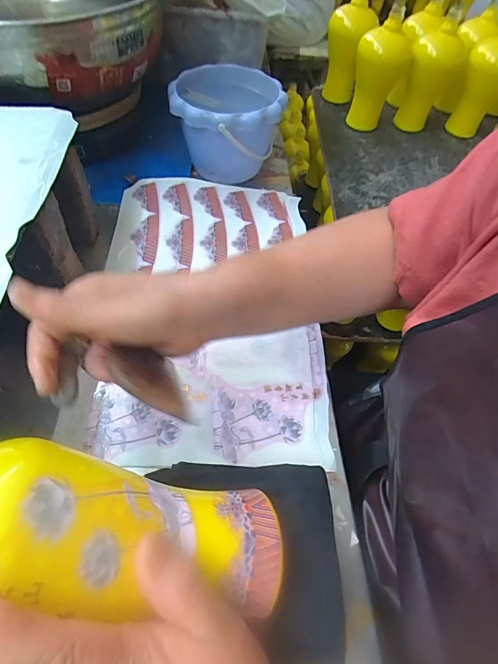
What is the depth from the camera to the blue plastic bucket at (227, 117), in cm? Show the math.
Edges: (227, 64), (227, 184)
True size across the line of sight ~ 17.4 cm
Size in pixels = 184 - 64 = 120 px
Focal length ~ 380 px
Distance = focal length * true size / size in pixels = 380 * 17.4 / 120 = 55.1 cm
